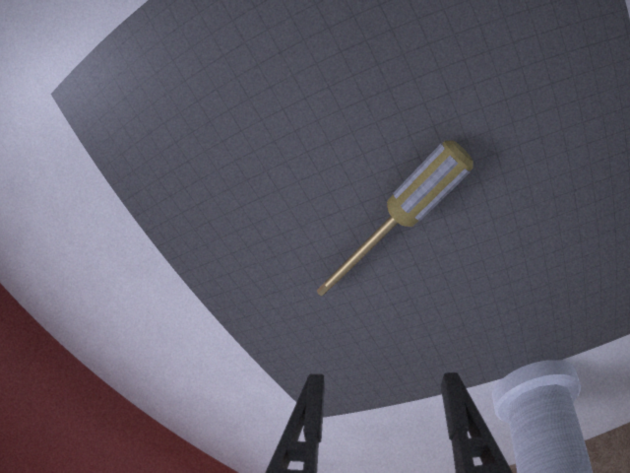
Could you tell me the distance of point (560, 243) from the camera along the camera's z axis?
23.2 centimetres

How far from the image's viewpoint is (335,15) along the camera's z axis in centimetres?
17.9

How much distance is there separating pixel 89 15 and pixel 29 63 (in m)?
0.07

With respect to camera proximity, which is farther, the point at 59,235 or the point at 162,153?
the point at 59,235

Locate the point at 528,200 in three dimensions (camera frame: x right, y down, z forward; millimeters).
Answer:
(133, -23, 219)

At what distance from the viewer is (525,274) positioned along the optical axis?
25.1 centimetres

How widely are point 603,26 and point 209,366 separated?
42.3 centimetres

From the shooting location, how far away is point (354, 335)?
0.31 meters

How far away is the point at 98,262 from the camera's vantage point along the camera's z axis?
312 millimetres

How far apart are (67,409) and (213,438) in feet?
0.71

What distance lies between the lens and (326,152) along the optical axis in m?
0.22

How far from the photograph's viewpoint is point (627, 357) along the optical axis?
0.951 feet

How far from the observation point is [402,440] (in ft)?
1.35

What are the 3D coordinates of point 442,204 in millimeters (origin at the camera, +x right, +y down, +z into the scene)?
(78, -20, 231)

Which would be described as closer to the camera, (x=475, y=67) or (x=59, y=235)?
(x=475, y=67)

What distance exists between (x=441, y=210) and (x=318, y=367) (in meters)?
0.19
